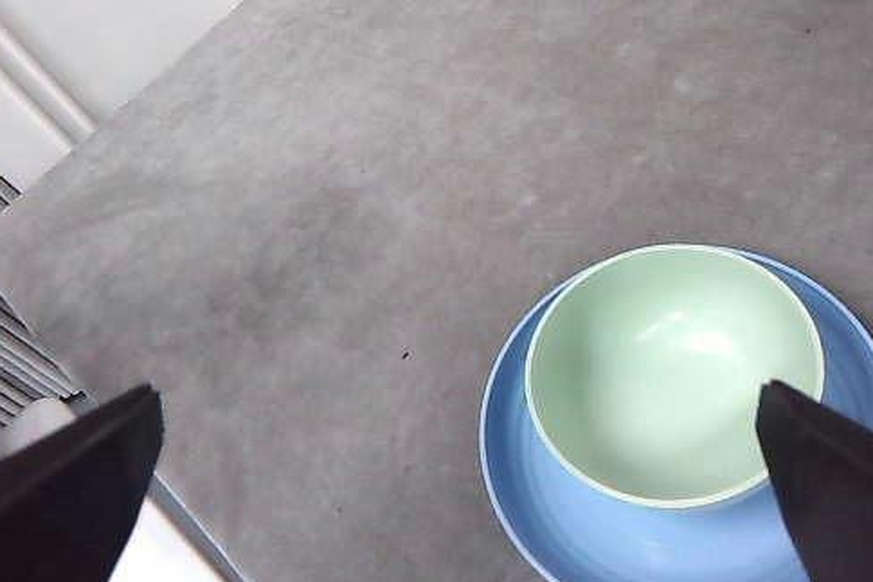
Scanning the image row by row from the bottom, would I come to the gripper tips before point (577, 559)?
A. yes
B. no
B
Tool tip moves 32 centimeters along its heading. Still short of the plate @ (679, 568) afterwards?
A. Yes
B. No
B
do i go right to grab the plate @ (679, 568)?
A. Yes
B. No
A
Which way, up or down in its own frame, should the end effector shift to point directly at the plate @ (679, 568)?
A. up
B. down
B
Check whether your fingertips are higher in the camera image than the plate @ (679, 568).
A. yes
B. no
A
